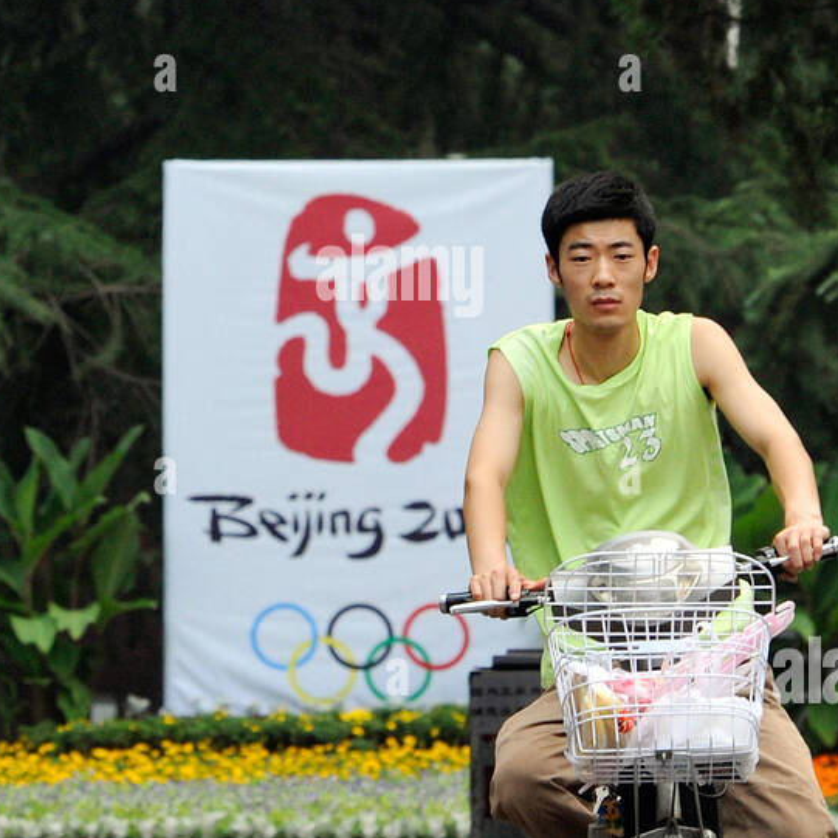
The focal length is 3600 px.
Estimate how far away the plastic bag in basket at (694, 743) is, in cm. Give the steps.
Endpoints: (631, 737), (759, 737)
True size: about 21.1 cm
Size in pixels = 759 - 631 = 128 px
Distance from the camera = focal length * true size / size in pixels = 3600 * 21.1 / 128 = 593.4 cm
